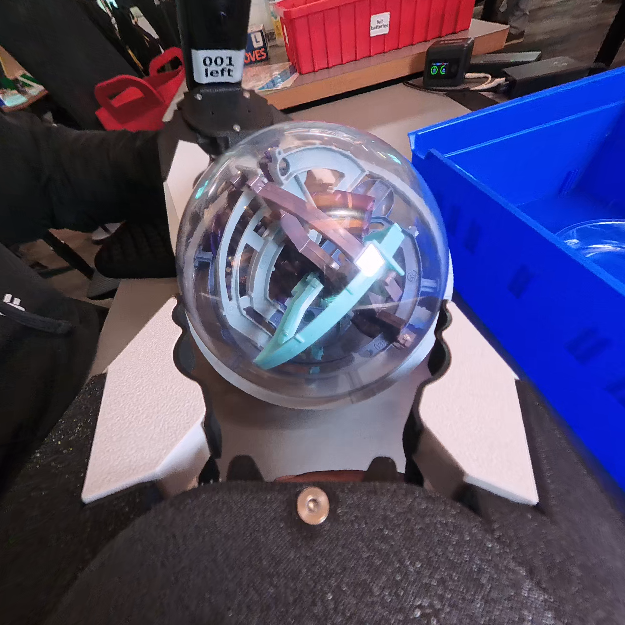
How far from the camera would you say the ball near 306,265 is? 4.3 inches
How far from the camera would you say pixel 577,347 is? 5.3 inches
How far from the camera would you say pixel 172,456 is? 2.4 inches
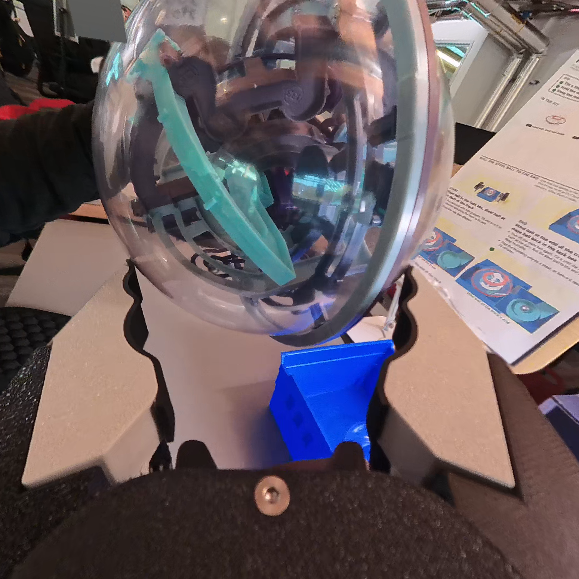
How far from the camera would you say pixel 53,194 is? 12.4 inches
How far from the camera would you say the blue box near 326,400 is? 19.0 inches
How far from the camera would you say pixel 421,212 is? 3.4 inches
